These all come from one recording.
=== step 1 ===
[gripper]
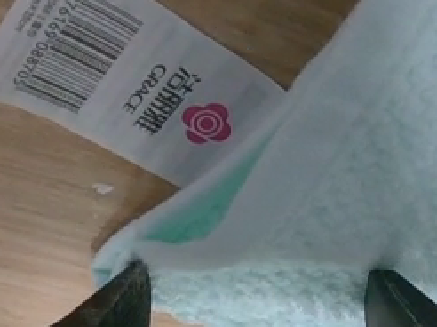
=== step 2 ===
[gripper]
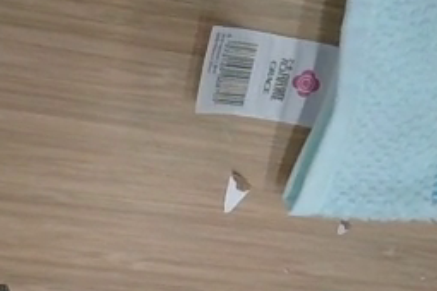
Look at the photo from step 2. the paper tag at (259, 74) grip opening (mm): 29
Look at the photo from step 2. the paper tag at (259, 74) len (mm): 47
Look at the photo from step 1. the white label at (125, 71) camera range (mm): 121
